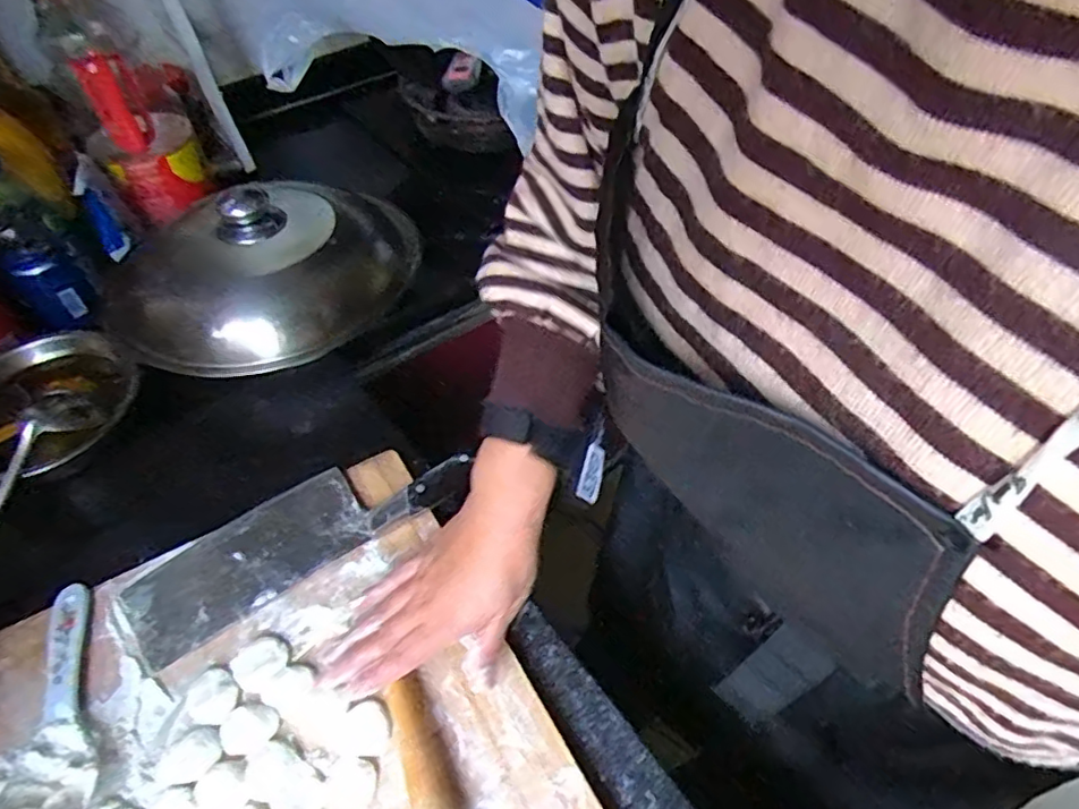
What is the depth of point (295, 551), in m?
0.51
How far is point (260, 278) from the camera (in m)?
0.60
